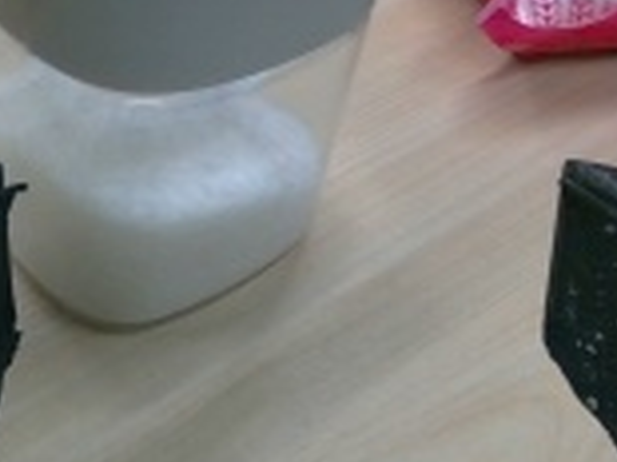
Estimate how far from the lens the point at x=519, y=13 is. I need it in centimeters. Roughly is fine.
Its depth is about 26 centimeters.
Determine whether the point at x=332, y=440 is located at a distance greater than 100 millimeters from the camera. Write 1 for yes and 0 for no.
1
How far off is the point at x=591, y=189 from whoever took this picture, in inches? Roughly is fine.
The point at x=591, y=189 sits about 4 inches away.
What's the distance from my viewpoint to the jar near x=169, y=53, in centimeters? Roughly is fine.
I'd say 13 centimeters.
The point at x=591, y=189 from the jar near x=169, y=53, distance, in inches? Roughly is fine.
~3 inches
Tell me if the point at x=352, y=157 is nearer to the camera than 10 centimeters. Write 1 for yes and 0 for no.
0
